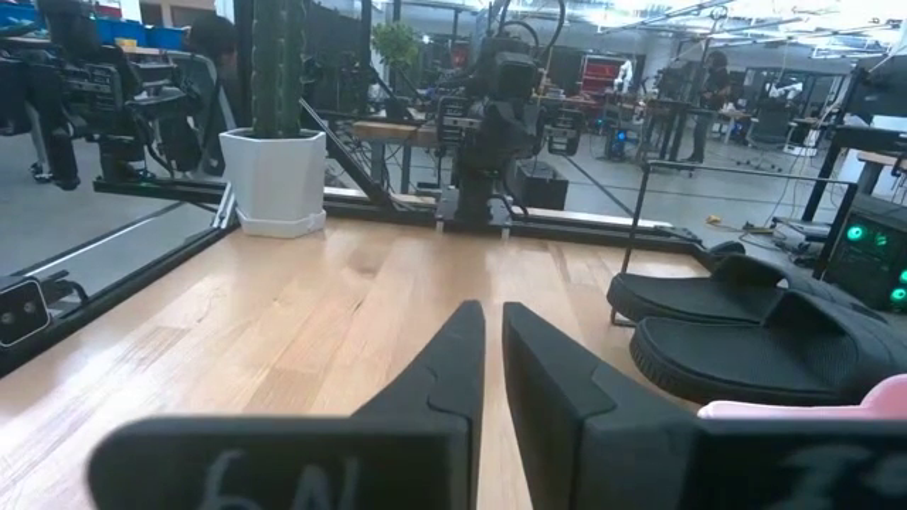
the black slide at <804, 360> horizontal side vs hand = right
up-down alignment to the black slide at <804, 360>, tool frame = down by 0.133 metres
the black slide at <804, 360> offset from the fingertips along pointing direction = 0.188 metres
